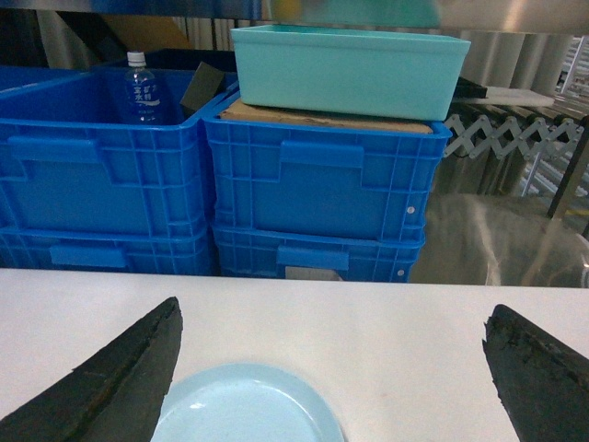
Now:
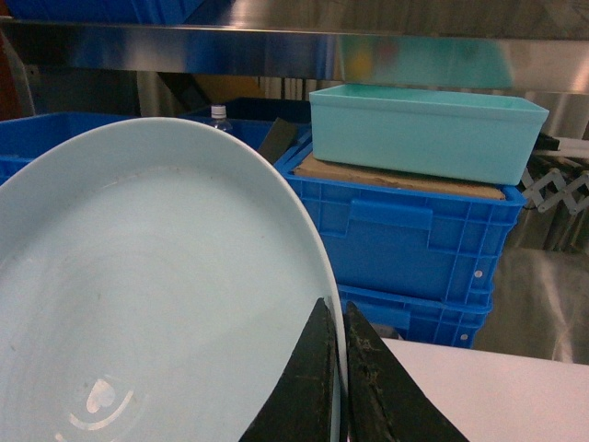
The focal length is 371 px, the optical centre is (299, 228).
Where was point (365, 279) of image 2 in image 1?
[303, 224]
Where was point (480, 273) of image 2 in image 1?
[412, 209]
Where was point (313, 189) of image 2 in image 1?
[241, 132]
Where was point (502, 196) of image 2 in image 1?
[429, 131]
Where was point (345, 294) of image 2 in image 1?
[283, 241]
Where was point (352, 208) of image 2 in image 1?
[283, 150]
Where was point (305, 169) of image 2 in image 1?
[231, 113]
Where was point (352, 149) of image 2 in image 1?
[280, 91]
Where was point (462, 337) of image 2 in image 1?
[399, 273]
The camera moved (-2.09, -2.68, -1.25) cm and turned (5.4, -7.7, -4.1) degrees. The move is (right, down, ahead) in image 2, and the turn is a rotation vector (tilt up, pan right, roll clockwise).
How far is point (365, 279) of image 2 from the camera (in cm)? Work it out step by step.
Match in image 1: (303, 224)
Lens distortion: small
With the camera's turn undone = (303, 224) rotated by (-5.4, 7.7, 4.1) degrees = (352, 261)
Parallax in y = 261 - 279 = -18 px
Pixels from centre = 261 - 228 = 33 px
Depth = (focal length × move down - pixels from centre × move ahead) / parallax = (371 × (-2.68) - 33 × (-1.25)) / (-18) = (-994.28 - (-41.25)) / (-18) = -953.03 / (-18) = 52.9 cm
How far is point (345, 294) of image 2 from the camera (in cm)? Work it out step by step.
Match in image 1: (283, 241)
Lens distortion: small
With the camera's turn undone = (283, 241) rotated by (-5.4, 7.7, 4.1) degrees = (331, 277)
Parallax in y = 277 - 294 = -17 px
Pixels from centre = 277 - 228 = 49 px
Depth = (focal length × move down - pixels from centre × move ahead) / parallax = (371 × (-2.68) - 49 × (-1.25)) / (-17) = (-994.28 - (-61.25)) / (-17) = -933.03 / (-17) = 54.9 cm
